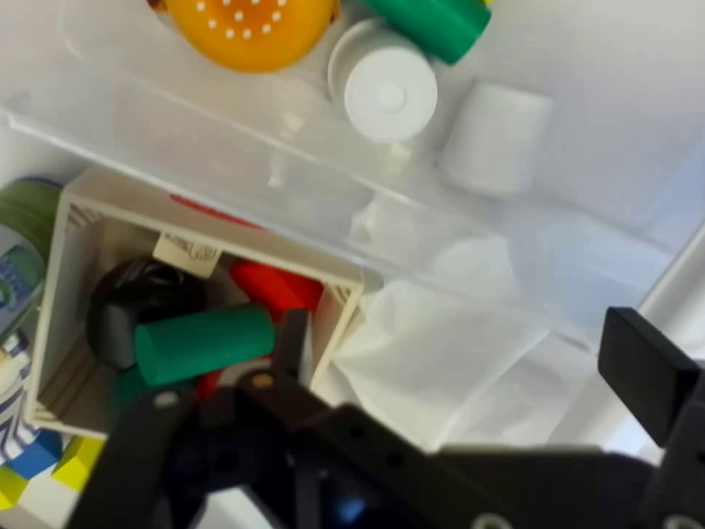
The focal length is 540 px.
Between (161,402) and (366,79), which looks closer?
(161,402)

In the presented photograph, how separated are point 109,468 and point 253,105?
202mm

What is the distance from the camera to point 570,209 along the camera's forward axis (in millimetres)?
292

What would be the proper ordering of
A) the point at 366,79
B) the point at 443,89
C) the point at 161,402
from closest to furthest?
the point at 161,402 < the point at 366,79 < the point at 443,89

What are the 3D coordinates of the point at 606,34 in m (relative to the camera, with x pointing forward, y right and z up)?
(0.254, 0.119, 0.108)

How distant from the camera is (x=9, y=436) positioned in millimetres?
308

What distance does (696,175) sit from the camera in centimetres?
28.8

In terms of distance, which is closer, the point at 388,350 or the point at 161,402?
the point at 161,402

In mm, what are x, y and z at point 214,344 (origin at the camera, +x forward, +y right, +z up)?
(251, -65, -37)

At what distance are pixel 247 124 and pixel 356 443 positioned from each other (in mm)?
206

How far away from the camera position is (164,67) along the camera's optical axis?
0.249m

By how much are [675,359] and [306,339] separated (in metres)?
0.089

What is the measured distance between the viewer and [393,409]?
0.263m

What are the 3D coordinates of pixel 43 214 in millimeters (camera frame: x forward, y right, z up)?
(240, -137, 22)

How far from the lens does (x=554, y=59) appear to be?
25.7cm

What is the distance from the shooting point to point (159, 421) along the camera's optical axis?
10.0 cm

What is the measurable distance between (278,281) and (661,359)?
171 mm

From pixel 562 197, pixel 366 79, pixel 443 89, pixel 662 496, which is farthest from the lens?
pixel 562 197

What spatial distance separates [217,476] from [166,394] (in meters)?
0.022

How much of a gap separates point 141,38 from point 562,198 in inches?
8.78

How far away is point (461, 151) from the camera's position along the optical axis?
23.9 centimetres

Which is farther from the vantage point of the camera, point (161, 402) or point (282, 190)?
point (282, 190)

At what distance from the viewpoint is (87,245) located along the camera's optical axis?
0.249 m
